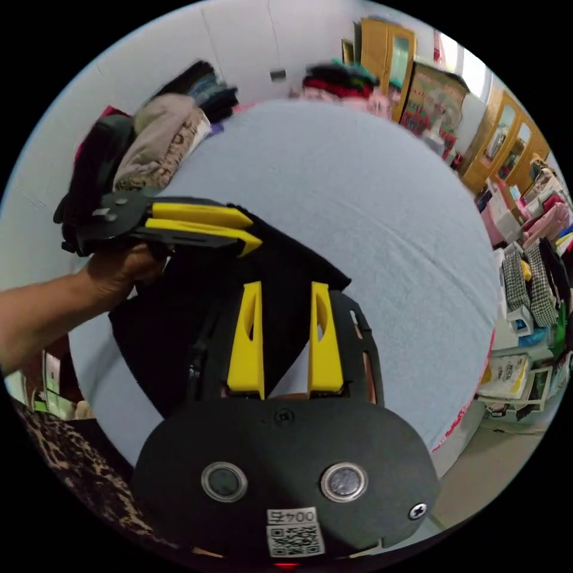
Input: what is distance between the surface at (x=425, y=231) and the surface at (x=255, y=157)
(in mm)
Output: Around 425 millimetres
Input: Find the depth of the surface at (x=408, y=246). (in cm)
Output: Around 23.9 centimetres
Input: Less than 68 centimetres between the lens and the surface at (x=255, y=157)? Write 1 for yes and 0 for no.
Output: 1
